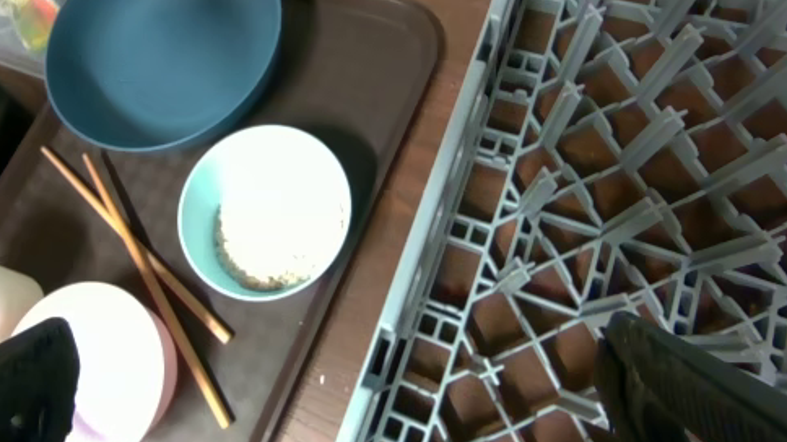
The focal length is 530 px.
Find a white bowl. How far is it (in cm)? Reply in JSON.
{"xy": [270, 169], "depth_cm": 39.1}
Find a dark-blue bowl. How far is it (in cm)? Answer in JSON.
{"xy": [165, 33], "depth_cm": 47.4}
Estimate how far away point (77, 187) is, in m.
0.436
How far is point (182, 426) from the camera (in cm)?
36.3
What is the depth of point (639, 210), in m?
0.328
